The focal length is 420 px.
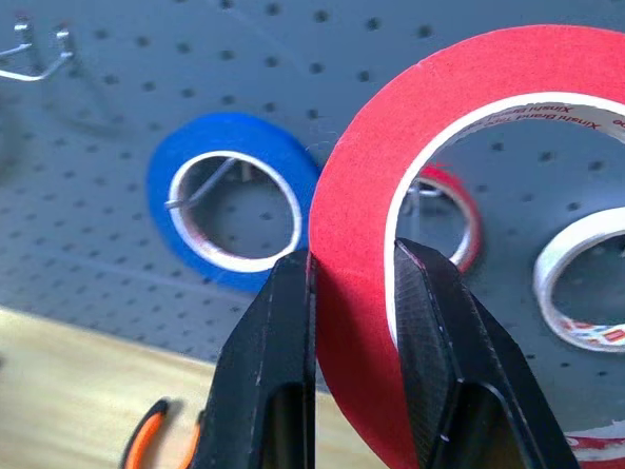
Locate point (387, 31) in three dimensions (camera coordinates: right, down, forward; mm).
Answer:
(34, -93, 189)

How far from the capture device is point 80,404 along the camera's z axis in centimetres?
36.2

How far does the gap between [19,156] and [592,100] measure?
0.329m

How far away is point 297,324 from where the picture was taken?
0.222 ft

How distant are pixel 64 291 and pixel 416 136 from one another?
1.265 feet

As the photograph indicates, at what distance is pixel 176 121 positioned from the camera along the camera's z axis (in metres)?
0.239

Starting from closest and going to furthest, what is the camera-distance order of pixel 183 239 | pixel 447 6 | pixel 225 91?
pixel 447 6
pixel 225 91
pixel 183 239

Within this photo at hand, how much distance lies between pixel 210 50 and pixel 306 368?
0.196 metres

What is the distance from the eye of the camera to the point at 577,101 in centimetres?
8.9

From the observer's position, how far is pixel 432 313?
6.9 cm

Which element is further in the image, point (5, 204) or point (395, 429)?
point (5, 204)

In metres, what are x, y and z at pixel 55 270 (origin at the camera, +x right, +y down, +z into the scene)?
(-0.224, 0.031, 0.360)

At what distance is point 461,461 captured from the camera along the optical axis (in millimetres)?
63

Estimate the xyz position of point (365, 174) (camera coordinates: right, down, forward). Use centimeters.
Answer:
(1.2, -1.3, 9.4)

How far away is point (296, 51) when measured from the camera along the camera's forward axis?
202mm

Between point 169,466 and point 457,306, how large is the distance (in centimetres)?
33.9

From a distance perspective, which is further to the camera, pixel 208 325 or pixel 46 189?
pixel 208 325

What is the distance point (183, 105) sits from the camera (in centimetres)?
23.2

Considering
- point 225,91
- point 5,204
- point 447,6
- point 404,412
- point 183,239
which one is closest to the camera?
point 404,412

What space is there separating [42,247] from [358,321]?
0.348m

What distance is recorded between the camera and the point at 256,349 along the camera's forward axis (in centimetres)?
6.5

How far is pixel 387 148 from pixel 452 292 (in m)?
0.037

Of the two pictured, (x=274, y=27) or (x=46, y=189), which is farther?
(x=46, y=189)
